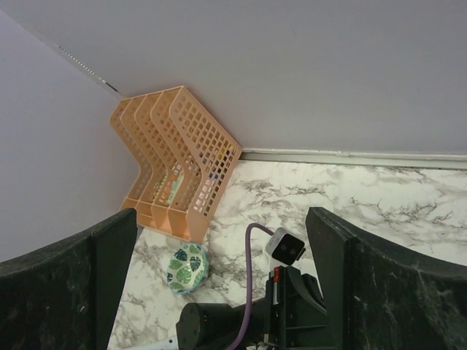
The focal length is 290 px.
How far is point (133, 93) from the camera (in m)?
0.868
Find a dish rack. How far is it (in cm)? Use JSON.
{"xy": [193, 154], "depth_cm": 73.5}
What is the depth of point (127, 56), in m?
0.696
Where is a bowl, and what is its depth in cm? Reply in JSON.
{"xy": [187, 270], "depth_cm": 73.9}
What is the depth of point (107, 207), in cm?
91.3
